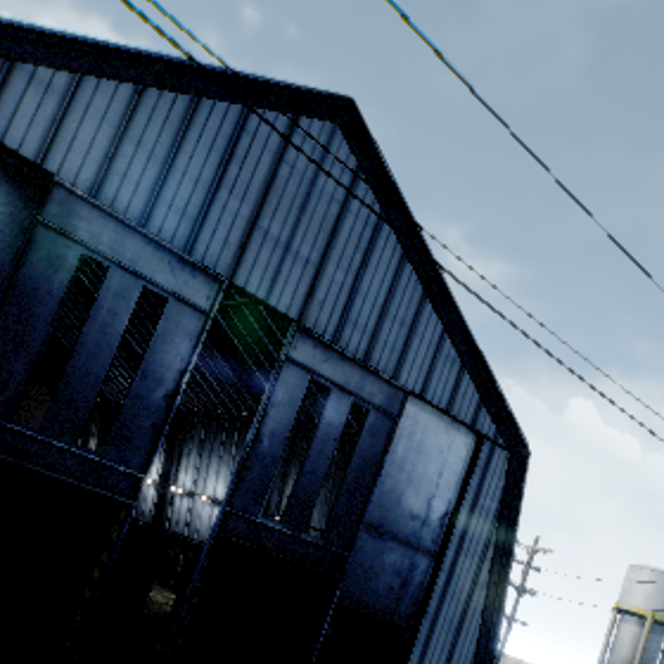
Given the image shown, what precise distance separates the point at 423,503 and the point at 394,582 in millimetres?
2705

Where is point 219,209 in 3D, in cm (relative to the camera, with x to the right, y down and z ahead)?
(-279, -294, 2056)

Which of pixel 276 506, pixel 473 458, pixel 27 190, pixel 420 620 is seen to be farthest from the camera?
pixel 276 506

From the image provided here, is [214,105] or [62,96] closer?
[62,96]

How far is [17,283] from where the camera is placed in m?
17.5

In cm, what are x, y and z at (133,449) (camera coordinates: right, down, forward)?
(-478, 298, 1868)

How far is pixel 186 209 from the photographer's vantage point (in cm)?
2004

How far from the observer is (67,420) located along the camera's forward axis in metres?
17.8

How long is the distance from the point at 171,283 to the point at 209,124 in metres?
4.19

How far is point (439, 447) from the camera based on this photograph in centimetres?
2462

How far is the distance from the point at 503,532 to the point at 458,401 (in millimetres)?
5334

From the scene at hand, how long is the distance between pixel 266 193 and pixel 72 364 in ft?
22.9

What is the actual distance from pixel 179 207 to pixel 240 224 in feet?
5.63

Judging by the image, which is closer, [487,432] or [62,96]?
[62,96]

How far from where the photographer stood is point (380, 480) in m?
23.2

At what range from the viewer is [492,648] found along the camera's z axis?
2546cm

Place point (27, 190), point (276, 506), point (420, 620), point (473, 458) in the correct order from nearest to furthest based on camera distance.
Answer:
1. point (27, 190)
2. point (420, 620)
3. point (473, 458)
4. point (276, 506)

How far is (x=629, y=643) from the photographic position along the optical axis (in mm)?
47974

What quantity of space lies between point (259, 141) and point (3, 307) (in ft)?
26.2

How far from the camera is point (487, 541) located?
25.8 m

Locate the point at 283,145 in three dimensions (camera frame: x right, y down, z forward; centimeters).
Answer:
(-120, -479, 2176)

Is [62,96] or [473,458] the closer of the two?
[62,96]

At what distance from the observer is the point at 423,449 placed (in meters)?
24.2
